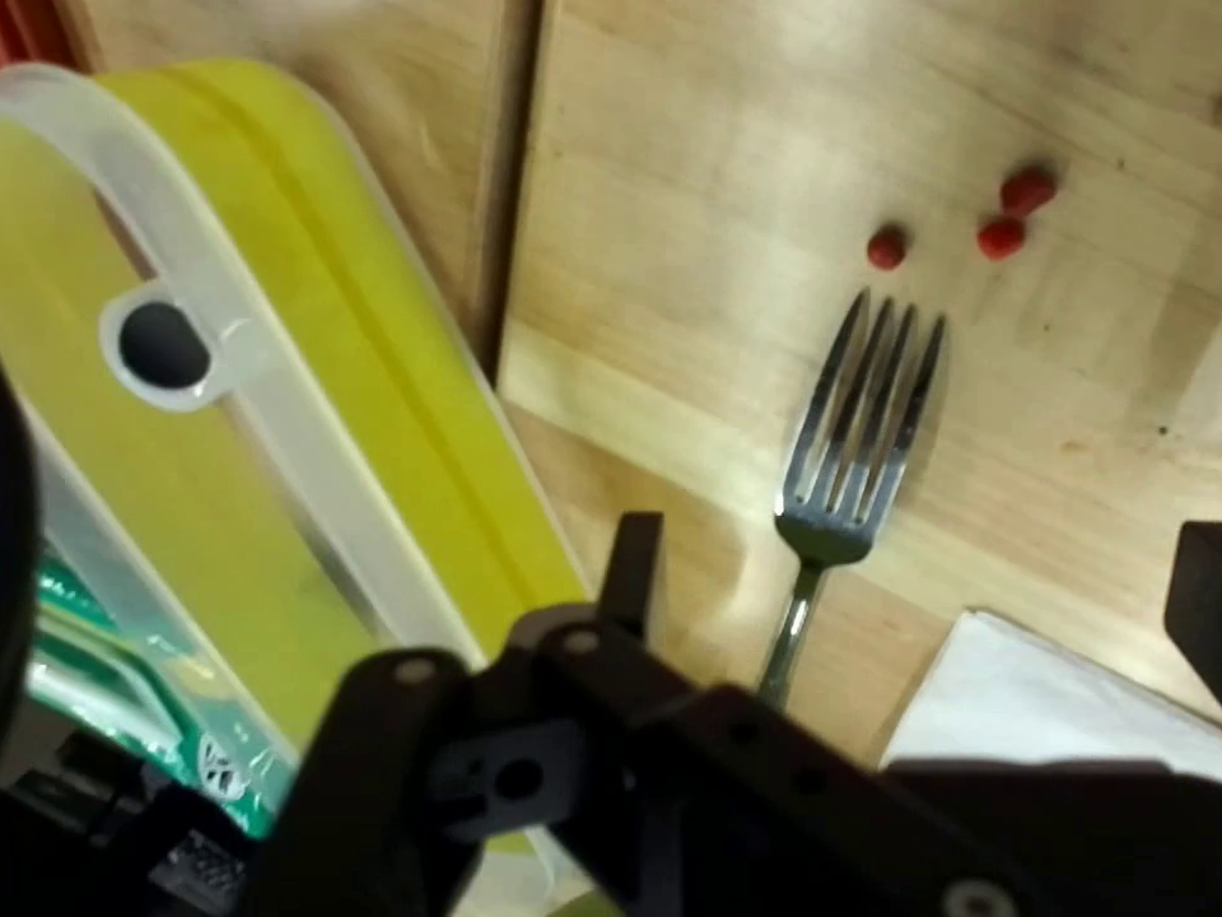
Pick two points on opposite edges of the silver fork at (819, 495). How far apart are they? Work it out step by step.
Real size ≈ 2.7 cm
Opposite edges: (782, 482), (885, 520)
Size in the image = sqrt((885 - 782)^2 + (520 - 482)^2) = 110 px
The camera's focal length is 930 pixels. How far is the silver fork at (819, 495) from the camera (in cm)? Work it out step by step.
Distance from the camera = focal length * real size / size in the image = 930 * 2.7 / 110 = 22.8 cm
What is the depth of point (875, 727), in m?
0.279
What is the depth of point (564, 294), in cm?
23.2
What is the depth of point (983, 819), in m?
0.089
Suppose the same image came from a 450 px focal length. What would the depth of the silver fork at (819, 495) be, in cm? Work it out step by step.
Distance from the camera = focal length * real size / size in the image = 450 * 2.7 / 110 = 11.0 cm
